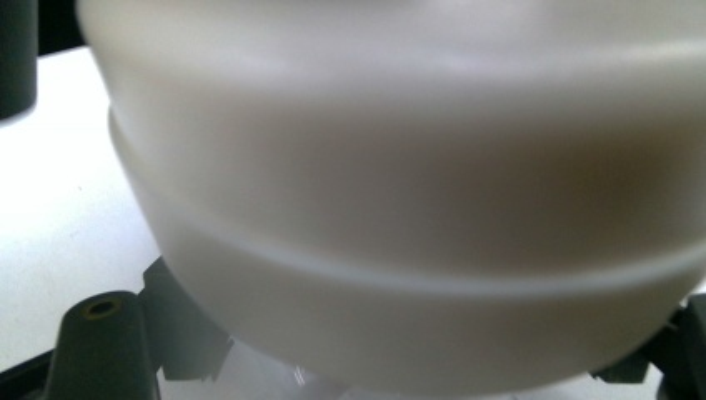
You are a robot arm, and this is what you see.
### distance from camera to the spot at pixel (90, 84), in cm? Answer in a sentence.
From where the picture was taken, the spot at pixel (90, 84) is about 29.5 cm away.

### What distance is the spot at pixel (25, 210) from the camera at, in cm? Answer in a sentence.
Along the camera's viewing axis, the spot at pixel (25, 210) is 18.4 cm out.

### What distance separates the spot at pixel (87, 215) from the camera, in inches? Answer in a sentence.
Measured from the camera, the spot at pixel (87, 215) is 7.1 in away.

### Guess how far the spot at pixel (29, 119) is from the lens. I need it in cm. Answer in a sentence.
In this image, the depth of the spot at pixel (29, 119) is roughly 25.1 cm.

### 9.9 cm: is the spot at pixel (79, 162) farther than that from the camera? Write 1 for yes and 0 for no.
1

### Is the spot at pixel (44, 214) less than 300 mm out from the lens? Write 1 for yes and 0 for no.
1

